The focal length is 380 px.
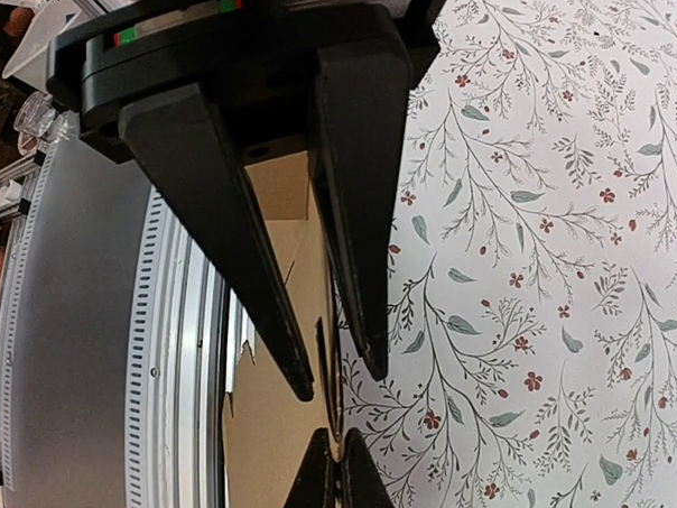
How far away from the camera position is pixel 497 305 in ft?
1.06

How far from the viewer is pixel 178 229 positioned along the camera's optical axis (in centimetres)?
44.7

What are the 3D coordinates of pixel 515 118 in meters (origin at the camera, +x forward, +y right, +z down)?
(0.368, 0.193, -0.146)

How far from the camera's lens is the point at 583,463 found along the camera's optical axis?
0.845 feet

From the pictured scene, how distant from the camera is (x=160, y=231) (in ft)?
1.50

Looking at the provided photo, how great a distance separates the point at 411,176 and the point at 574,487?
34.4cm

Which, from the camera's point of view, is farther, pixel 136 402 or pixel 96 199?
pixel 96 199

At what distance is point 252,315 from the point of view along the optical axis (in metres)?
0.08

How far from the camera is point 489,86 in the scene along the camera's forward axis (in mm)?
388

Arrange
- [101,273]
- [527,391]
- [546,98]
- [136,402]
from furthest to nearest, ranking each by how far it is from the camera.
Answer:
[101,273]
[136,402]
[546,98]
[527,391]

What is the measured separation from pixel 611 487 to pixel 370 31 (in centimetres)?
39.3

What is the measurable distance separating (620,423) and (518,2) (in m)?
0.53

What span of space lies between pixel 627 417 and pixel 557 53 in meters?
0.41

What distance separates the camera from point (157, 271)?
439mm

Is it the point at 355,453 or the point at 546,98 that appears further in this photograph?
the point at 546,98

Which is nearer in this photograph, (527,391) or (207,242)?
(207,242)

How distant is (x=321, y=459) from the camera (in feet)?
0.25

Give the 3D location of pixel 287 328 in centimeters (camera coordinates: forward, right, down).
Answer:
(8.7, -1.2, 1.7)

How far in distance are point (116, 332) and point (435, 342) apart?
0.39 metres

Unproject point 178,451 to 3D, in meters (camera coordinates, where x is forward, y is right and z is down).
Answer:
(0.365, -0.178, 0.222)

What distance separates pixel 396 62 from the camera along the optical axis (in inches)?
2.77

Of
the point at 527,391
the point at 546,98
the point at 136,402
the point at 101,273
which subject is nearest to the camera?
the point at 527,391

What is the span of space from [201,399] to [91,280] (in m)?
0.26
